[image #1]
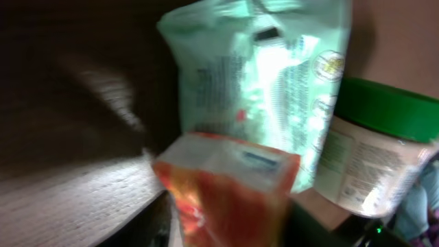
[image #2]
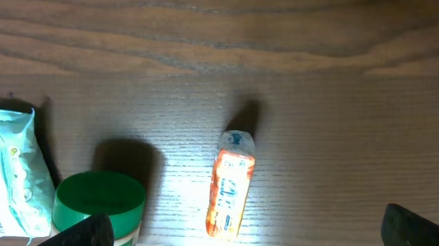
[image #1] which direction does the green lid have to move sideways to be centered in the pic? left
